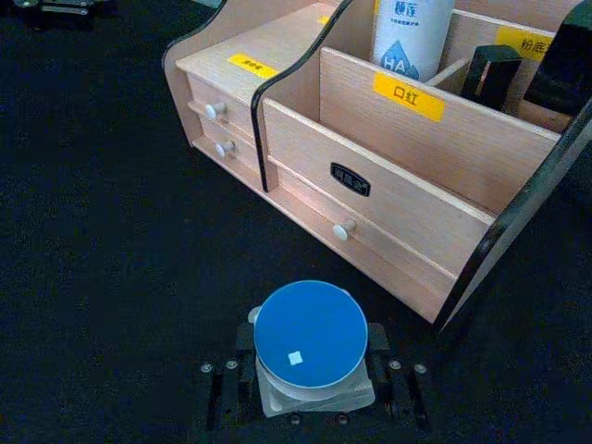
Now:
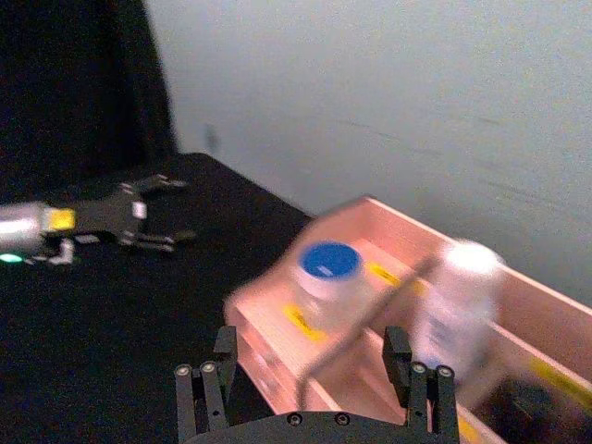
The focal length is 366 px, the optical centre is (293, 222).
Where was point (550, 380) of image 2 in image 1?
[514, 47]
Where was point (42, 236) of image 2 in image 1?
out of view
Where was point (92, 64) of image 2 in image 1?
out of view
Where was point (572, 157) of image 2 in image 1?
out of view
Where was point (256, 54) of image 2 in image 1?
out of view
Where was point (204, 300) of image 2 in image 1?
[147, 103]
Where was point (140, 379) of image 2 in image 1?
[87, 172]
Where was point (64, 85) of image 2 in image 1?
out of view
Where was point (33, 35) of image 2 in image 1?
out of view
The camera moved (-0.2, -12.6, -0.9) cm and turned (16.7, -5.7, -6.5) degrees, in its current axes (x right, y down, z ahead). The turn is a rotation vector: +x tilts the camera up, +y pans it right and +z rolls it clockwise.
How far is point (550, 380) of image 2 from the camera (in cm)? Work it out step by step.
Same point in image 1: (514, 47)
Lens distortion: small
Without the rotation = (514, 47) rotated by (-16.7, 5.7, 6.5) degrees = (558, 184)
Parallax in y = 184 - 380 = -196 px
Pixels from centre = 184 - 222 = -38 px
Depth = (focal length * move down - pixels from centre * move ahead) / parallax = (366 * (-12.6) - (-38) * (-0.9)) / (-196) = (-4611.6 - 34.2) / (-196) = -4645.8 / (-196) = 23.7 cm
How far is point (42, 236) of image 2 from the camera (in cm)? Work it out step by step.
Same point in image 1: out of view, so can't triangulate
Depth by eye ~ 36.4 cm
